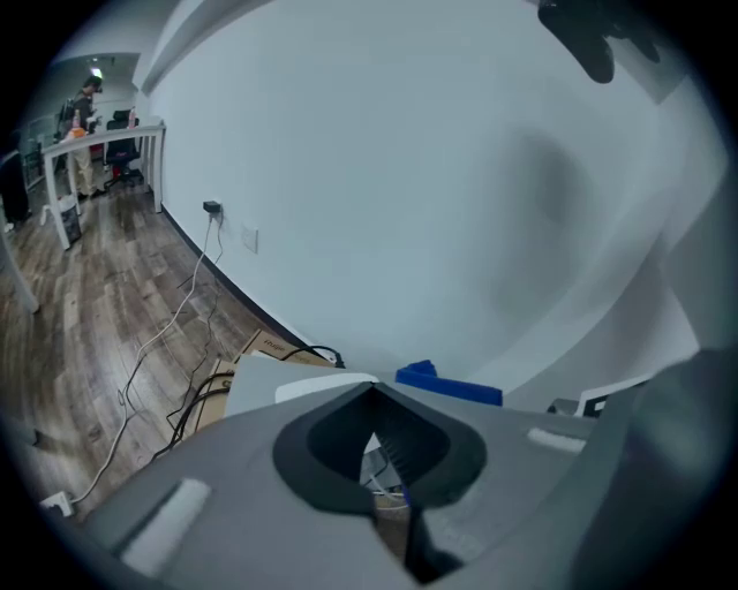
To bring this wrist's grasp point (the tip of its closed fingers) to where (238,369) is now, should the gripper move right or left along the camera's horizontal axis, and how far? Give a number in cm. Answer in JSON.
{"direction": "left", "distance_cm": 23.3}

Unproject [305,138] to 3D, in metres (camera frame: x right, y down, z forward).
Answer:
(-0.162, -0.385, 0.323)

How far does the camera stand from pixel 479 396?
114 millimetres

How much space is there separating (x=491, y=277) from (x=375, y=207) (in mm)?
289

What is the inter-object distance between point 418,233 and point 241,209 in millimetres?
601

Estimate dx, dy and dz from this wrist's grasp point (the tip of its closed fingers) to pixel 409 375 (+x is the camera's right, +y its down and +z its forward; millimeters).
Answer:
(28, 20, 41)

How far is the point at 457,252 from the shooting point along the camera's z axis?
332 millimetres

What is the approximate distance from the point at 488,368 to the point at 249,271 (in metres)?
0.891

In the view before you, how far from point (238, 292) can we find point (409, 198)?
82.7 cm

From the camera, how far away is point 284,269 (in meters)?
0.532

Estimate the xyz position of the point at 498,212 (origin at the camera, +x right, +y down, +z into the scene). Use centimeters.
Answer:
(23.8, -15.6, 26.4)

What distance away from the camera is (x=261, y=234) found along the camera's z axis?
50.8cm

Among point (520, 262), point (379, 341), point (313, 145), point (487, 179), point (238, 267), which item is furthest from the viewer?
point (238, 267)

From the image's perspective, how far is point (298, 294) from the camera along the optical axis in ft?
1.830

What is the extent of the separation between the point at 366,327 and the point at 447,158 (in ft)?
1.506

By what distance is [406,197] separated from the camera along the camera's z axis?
1.056 feet

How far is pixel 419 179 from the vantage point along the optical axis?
11.63 inches

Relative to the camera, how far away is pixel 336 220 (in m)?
0.399

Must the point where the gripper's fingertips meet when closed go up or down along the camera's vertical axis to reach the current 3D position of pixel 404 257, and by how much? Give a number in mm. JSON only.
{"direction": "up", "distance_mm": 140}

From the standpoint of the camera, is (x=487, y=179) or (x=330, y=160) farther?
(x=330, y=160)

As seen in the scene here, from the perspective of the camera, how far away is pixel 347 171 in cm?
33.5

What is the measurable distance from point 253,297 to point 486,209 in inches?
33.53

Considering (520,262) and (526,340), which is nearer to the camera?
(520,262)

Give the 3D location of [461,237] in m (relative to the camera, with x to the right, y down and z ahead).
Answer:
(0.180, -0.116, 0.315)

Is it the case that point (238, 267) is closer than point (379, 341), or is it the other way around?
point (379, 341)

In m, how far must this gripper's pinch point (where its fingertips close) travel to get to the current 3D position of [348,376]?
0.215

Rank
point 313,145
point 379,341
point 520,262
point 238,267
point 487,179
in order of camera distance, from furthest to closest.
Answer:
point 238,267, point 379,341, point 313,145, point 520,262, point 487,179
